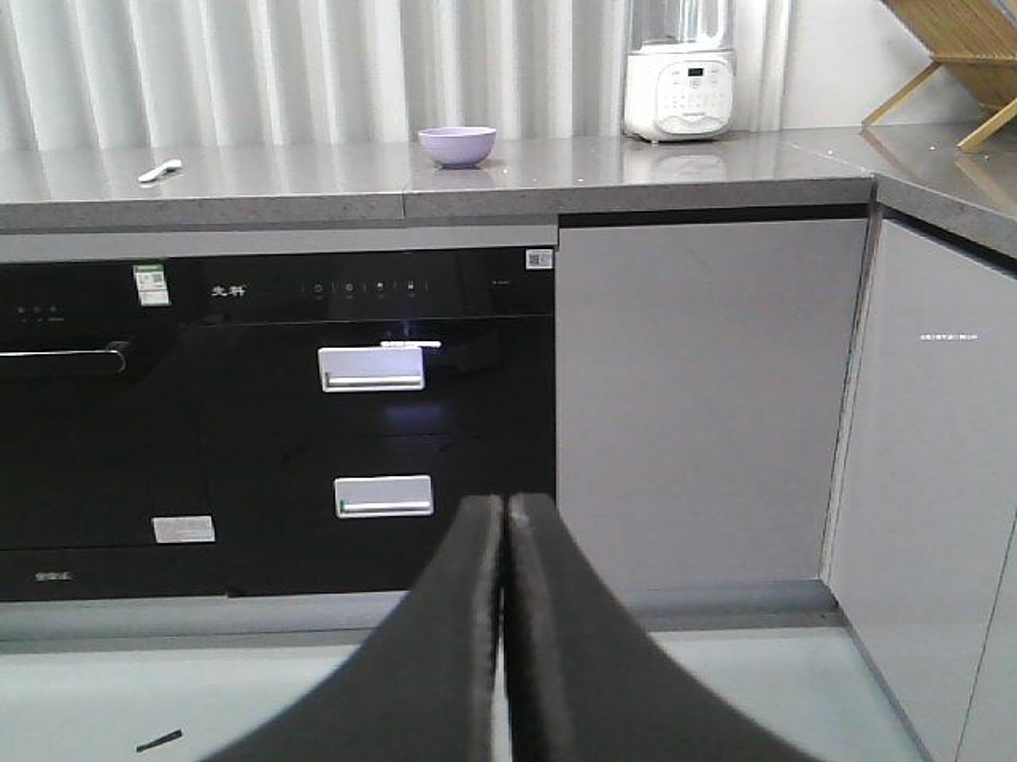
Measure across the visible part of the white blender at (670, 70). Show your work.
Actual span ≈ 20.1 cm
Opposite edges: (626, 70), (733, 70)
Apparent span = 733 − 626 = 107 px
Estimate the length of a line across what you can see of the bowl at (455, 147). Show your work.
Actual span ≈ 11.3 cm
Opposite edges: (423, 147), (491, 147)
Apparent span = 491 − 423 = 68 px
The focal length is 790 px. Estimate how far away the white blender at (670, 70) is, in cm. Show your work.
Distance from the camera = focal length × actual span / apparent span = 790 × 20.1 / 107 = 148.4 cm
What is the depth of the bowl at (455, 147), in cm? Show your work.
Distance from the camera = focal length × actual span / apparent span = 790 × 11.3 / 68 = 131.3 cm
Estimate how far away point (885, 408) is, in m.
1.141
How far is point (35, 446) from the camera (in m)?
1.287
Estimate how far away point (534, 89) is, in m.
1.714
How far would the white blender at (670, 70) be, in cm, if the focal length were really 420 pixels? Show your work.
Distance from the camera = focal length × actual span / apparent span = 420 × 20.1 / 107 = 78.9 cm
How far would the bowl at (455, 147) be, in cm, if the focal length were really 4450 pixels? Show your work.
Distance from the camera = focal length × actual span / apparent span = 4450 × 11.3 / 68 = 739.5 cm
